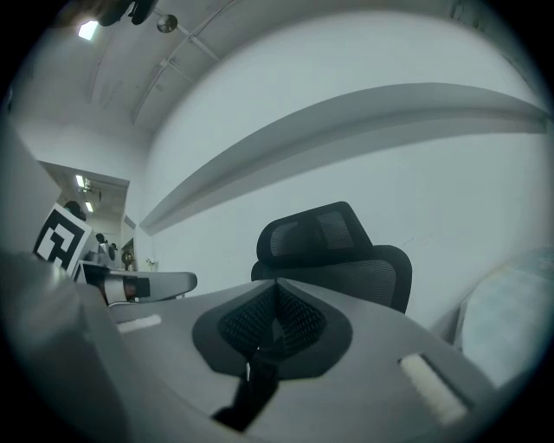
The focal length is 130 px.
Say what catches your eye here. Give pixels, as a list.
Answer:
- black strap (256, 386)

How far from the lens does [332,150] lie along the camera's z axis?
0.462 metres

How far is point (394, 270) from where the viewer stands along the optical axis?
254 mm

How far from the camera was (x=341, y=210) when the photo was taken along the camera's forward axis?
1.112 feet

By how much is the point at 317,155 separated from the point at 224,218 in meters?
0.546

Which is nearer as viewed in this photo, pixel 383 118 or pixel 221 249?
pixel 383 118

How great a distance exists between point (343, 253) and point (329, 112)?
1.579ft

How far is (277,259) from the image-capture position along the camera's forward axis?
45.4 centimetres

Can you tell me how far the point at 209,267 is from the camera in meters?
0.693

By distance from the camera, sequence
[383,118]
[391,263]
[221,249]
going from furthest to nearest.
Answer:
1. [221,249]
2. [383,118]
3. [391,263]

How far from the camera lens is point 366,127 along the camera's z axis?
40.5 centimetres

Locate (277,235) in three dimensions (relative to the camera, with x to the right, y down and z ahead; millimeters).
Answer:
(-2, 61, 465)

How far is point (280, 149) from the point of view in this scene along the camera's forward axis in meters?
0.550

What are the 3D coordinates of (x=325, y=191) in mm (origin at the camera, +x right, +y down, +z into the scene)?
(177, -101, 462)

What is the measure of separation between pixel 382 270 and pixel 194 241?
0.973 m

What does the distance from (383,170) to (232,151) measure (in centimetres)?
60.0

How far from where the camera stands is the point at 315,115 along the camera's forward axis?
0.388 metres

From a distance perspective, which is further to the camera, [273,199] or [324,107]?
[273,199]
